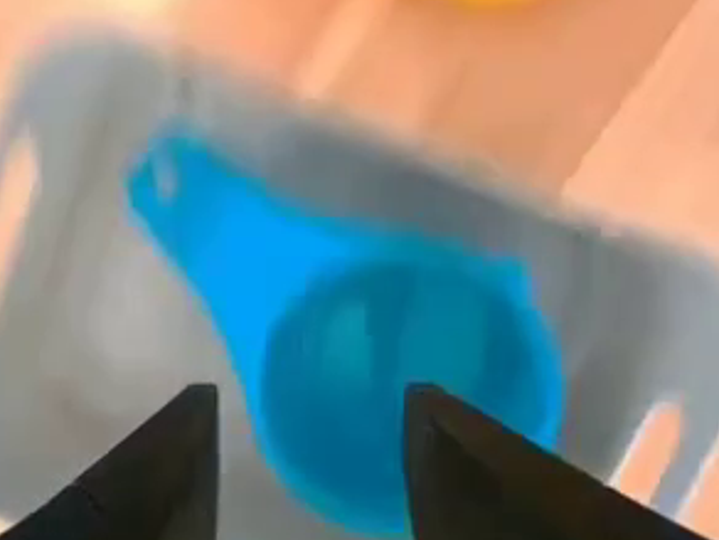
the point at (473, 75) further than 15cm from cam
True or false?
true
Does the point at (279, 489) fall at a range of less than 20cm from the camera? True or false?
false
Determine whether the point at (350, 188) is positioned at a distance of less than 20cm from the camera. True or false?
false
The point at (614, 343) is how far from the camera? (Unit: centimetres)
around 28.5cm
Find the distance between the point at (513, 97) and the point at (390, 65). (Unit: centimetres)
around 4.1cm
